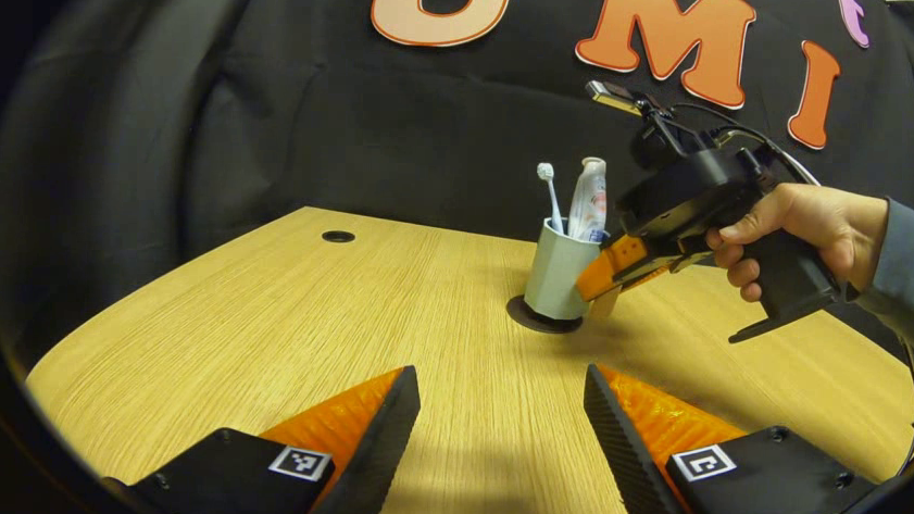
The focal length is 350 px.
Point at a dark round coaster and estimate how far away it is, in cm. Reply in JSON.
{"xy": [546, 324], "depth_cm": 37.6}
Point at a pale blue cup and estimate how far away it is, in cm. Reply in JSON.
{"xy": [554, 271], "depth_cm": 34.5}
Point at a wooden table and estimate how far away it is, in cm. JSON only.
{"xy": [297, 323], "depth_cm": 28.4}
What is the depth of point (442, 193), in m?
0.63
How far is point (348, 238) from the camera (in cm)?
52.1
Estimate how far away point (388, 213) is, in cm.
65.0
